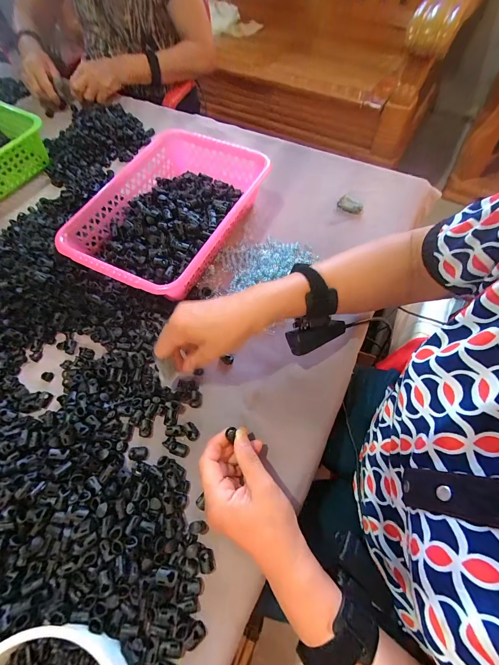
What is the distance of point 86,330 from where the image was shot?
0.43 meters

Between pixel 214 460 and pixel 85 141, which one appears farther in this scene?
pixel 85 141

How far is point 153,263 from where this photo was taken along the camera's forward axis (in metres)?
0.42

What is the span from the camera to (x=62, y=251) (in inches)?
16.16

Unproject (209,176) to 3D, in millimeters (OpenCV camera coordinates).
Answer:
(-76, -299, 563)

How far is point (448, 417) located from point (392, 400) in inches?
4.06

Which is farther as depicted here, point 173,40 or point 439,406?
point 173,40

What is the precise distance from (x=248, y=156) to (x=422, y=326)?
507 millimetres

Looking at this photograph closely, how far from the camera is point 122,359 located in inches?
15.50

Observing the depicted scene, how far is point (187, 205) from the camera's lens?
49.5cm

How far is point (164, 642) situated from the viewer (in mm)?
267

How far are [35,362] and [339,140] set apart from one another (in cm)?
141.3

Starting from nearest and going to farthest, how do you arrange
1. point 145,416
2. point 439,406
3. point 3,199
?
point 439,406
point 145,416
point 3,199

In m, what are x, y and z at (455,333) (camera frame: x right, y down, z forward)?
(0.171, 0.001, 0.244)

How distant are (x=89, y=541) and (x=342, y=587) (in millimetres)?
242

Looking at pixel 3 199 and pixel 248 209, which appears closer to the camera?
pixel 248 209

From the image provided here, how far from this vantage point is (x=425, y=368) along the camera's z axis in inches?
10.03

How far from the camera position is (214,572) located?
296 millimetres

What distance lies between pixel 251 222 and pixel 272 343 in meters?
0.24

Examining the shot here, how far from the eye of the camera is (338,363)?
39.6 centimetres

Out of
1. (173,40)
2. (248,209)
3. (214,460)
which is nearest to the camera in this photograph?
(214,460)

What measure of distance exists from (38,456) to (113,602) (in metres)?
0.17

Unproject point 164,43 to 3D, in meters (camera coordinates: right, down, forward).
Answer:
(-0.246, -0.831, 0.849)
